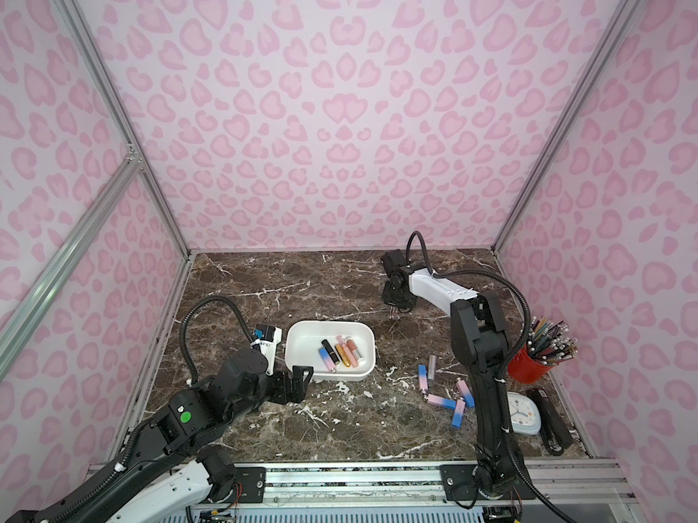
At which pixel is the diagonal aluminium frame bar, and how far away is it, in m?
(68, 252), 0.688 m
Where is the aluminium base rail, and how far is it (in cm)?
(565, 482), 76.2 cm
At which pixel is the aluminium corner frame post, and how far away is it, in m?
(119, 109), 0.850 m
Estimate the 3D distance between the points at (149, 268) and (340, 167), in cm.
69.4
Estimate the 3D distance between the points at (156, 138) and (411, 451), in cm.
108.9
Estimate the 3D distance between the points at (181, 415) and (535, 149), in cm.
114.0
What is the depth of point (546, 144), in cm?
95.6
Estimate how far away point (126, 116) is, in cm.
88.2
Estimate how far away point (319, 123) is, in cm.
92.5
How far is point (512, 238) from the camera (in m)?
1.197
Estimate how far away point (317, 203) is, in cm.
112.8
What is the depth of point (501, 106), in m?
0.886
